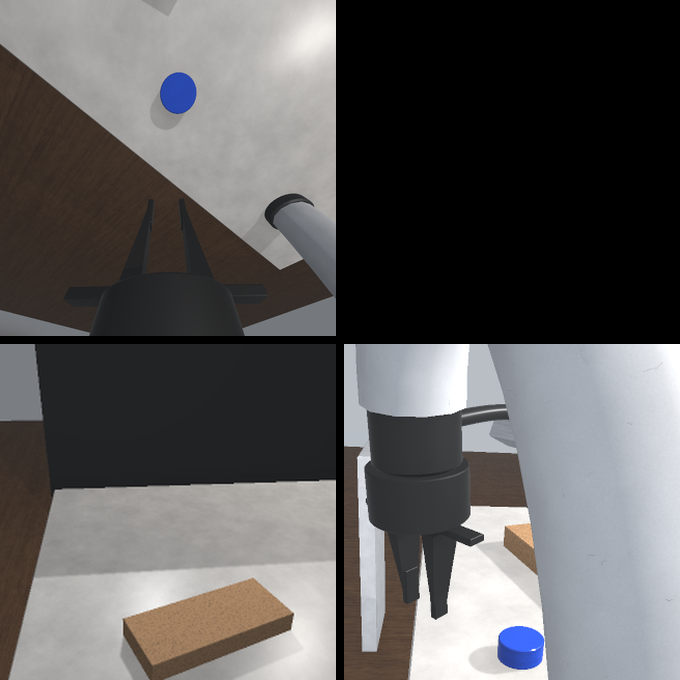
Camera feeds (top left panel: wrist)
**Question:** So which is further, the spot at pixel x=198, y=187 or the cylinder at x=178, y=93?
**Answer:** The spot at pixel x=198, y=187, it's more distant.

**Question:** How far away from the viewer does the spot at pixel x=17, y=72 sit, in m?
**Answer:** 0.899 m, roughly.

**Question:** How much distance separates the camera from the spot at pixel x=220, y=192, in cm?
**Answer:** 27.7 cm from the camera.

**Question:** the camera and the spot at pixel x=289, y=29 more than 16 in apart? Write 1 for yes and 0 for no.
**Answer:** 0

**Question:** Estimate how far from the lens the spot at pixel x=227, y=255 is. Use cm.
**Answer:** 182.0 cm or so.

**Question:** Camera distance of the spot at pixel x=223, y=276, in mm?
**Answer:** It's 2045 mm away.

